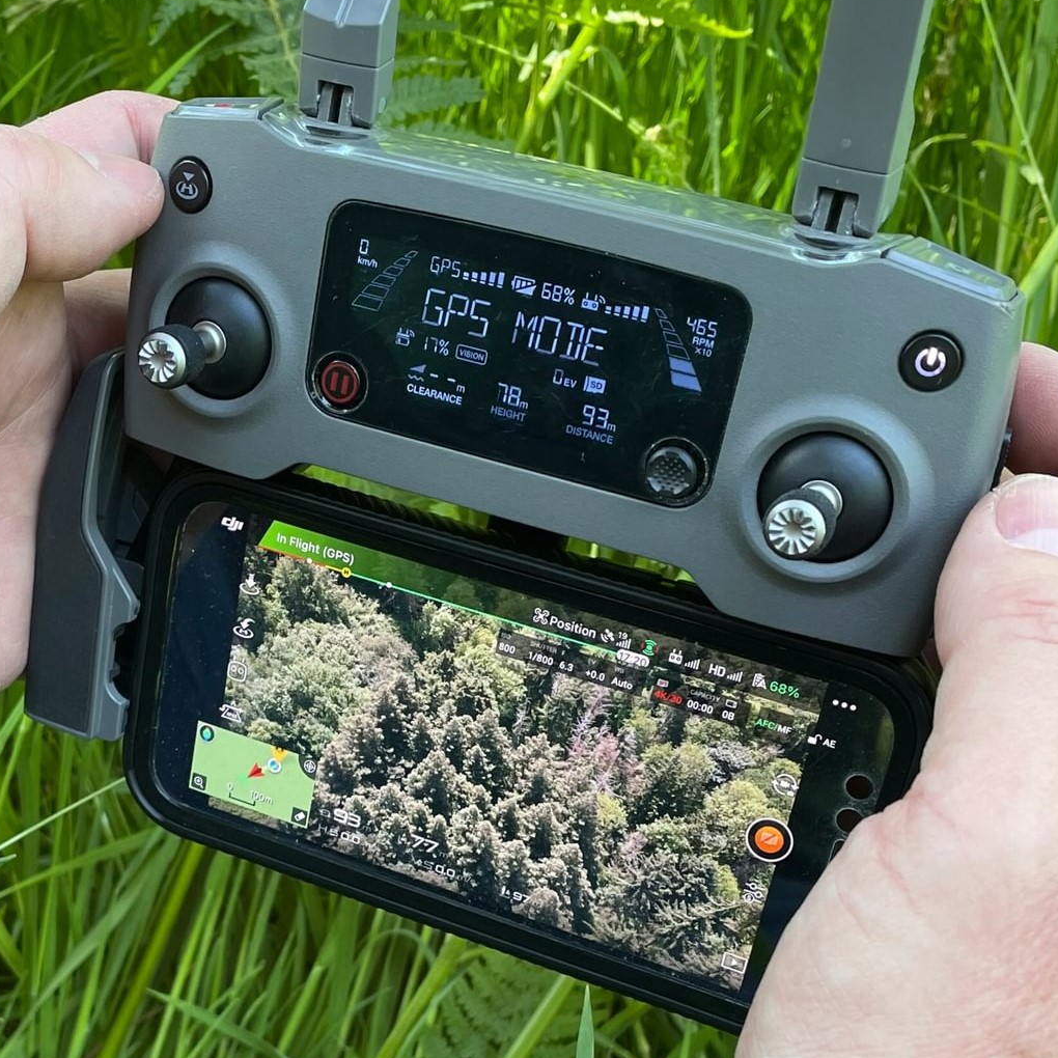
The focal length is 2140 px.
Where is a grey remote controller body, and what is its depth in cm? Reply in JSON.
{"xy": [638, 356], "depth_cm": 37.3}
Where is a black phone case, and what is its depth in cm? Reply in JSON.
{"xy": [543, 582], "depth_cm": 39.8}
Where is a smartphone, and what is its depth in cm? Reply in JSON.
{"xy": [500, 740], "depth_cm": 40.8}
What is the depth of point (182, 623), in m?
0.435
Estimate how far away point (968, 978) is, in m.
0.338
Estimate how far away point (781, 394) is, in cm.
36.4
